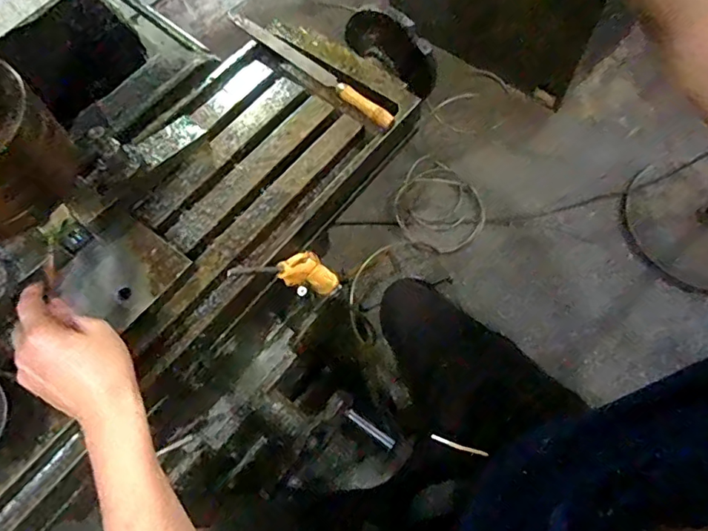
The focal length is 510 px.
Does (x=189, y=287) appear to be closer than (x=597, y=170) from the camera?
Yes

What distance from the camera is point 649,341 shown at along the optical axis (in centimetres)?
140.0

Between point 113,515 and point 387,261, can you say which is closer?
point 113,515

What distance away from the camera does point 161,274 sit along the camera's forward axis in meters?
0.513

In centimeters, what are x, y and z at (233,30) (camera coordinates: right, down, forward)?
(-45.9, -90.0, 195.5)

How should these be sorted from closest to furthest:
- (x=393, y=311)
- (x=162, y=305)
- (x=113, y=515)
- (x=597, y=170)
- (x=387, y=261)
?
(x=113, y=515) < (x=162, y=305) < (x=393, y=311) < (x=387, y=261) < (x=597, y=170)

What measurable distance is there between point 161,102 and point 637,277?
1368 millimetres

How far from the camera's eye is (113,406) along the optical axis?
0.382 meters

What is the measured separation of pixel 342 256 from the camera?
1.500 m

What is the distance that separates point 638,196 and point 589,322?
16.48 inches

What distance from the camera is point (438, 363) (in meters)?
0.707

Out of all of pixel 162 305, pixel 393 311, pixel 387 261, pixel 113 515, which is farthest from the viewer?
pixel 387 261

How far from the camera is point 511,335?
1.431 m

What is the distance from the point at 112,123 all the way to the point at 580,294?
129.9 cm

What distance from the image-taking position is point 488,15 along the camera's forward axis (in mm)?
1630

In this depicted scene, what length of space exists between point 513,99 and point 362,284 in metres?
0.919

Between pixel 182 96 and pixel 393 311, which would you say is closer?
pixel 182 96

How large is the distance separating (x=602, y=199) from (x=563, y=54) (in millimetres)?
466

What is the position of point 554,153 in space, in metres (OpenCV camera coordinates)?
(0.698, -0.391, 1.741)

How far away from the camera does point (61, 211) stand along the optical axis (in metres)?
0.502

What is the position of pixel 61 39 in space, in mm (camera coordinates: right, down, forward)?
(-395, -305, 697)

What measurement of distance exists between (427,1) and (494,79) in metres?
0.365

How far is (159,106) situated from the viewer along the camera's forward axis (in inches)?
24.59
